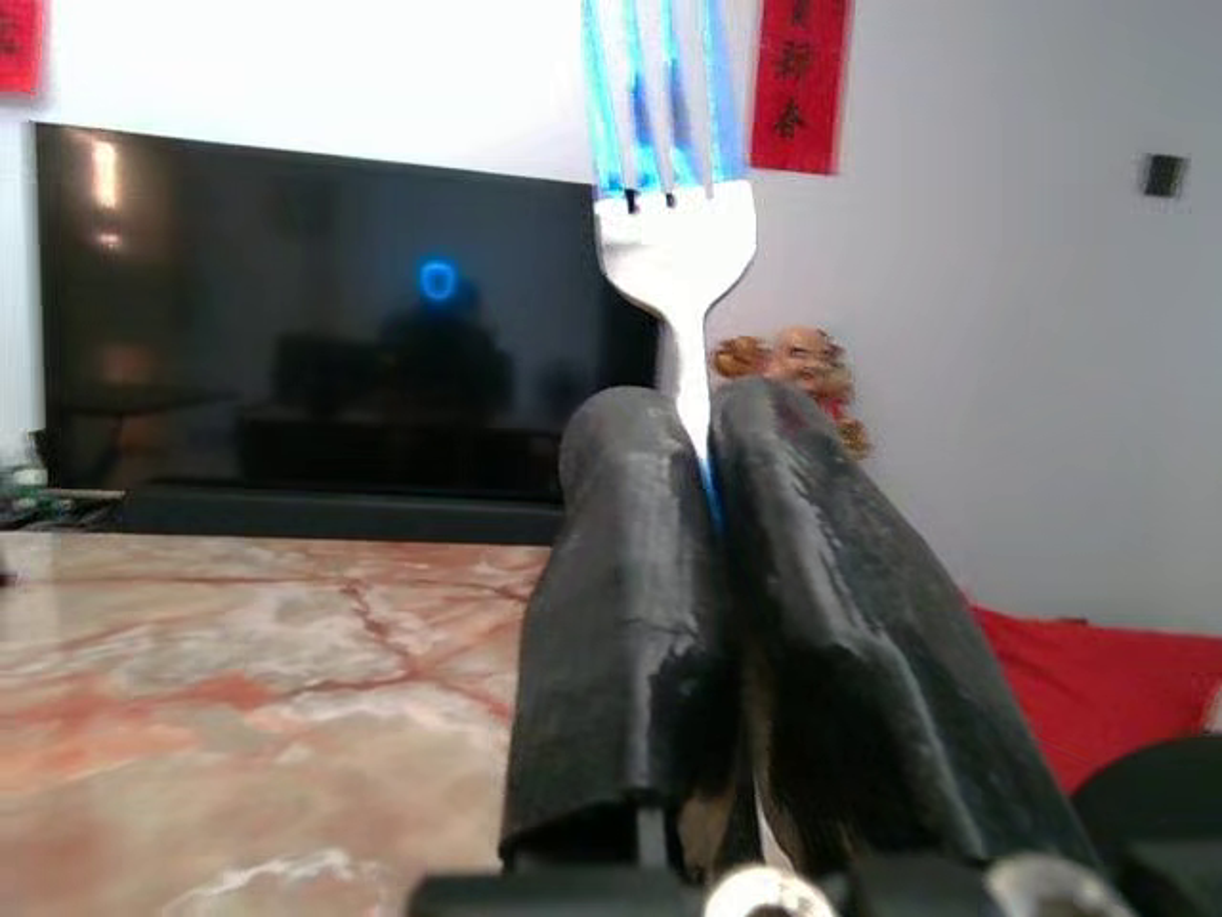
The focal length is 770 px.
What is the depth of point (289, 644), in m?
0.574
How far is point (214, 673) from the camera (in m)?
0.523
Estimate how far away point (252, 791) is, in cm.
39.9
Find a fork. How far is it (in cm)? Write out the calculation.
Pixel: (673, 205)
Endpoints: (601, 258), (755, 247)
Size in the image = √((755 - 601)² + (258 - 247)²) = 154 px
Real size ≈ 2.2 cm
Depth = focal length × real size / size in the image = 770 × 2.2 / 154 = 11.0 cm
